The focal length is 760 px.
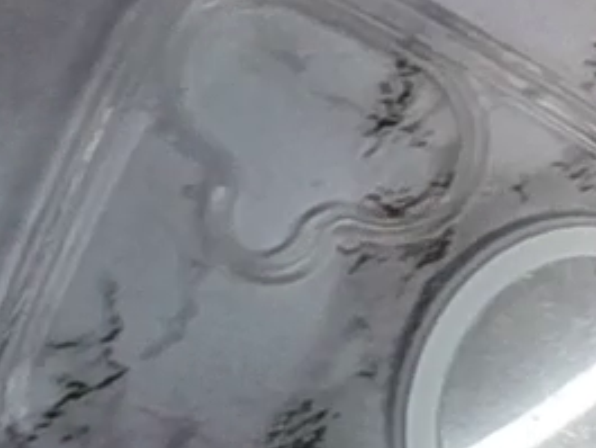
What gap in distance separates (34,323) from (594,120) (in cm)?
8.4

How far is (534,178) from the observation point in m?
0.104

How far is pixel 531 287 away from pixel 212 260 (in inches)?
1.74

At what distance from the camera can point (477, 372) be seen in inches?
3.96

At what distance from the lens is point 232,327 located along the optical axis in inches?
3.80

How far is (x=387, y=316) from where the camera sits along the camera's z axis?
9.9 cm

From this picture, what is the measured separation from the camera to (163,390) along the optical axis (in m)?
0.095

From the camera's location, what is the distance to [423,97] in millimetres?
103

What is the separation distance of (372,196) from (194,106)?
26 millimetres

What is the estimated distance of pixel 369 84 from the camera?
0.333ft

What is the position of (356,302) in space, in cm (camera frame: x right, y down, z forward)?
(0.8, 1.0, 9.9)

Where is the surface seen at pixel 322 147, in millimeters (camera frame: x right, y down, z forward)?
(3, -10, 100)

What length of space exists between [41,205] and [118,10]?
0.028 meters

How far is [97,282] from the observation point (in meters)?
0.095

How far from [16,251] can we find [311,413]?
4.4cm

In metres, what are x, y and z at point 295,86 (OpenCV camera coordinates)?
(0.000, -0.018, 0.100)

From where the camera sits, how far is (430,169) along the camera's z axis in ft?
0.334
